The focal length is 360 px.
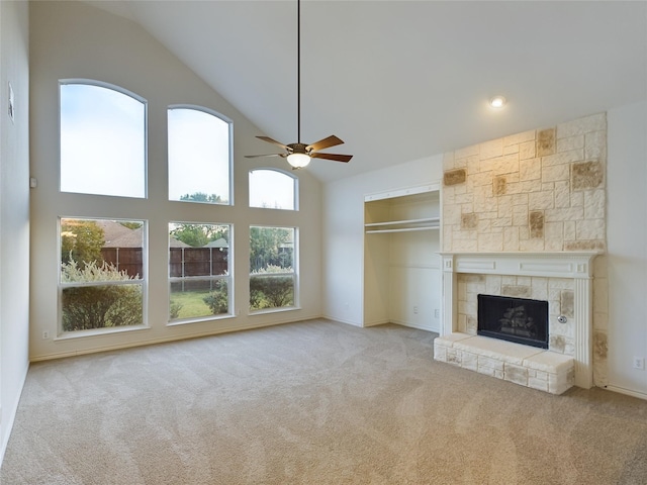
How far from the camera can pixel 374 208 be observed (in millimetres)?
7094

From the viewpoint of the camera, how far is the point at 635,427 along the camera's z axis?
3098mm

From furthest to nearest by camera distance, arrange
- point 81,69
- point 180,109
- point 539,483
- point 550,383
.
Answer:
point 180,109 → point 81,69 → point 550,383 → point 539,483

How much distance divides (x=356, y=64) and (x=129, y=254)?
443cm

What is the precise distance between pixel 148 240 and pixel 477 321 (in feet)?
17.1

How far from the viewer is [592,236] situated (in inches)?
161

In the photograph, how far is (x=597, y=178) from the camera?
13.3ft

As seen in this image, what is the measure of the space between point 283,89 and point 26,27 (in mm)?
3336

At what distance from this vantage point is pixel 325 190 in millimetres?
7883

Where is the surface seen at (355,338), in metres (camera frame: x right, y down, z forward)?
(0.53, 1.62, 6.05)

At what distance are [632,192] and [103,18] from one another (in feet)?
24.2

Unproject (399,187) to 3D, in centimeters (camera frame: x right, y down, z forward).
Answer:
(133, -96, 627)

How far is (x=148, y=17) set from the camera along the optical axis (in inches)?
216

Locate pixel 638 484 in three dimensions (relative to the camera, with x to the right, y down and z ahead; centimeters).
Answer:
(206, 159, 237)

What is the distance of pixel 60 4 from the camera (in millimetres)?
5129

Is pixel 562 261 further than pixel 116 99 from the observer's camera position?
No

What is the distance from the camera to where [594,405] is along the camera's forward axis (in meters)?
3.54

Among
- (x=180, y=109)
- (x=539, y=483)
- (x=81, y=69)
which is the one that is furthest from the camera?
(x=180, y=109)

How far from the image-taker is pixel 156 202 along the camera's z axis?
5871 mm

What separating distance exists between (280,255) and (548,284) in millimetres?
4726

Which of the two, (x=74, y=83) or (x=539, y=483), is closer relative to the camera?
(x=539, y=483)

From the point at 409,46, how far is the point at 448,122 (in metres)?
1.30

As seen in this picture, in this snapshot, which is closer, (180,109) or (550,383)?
(550,383)
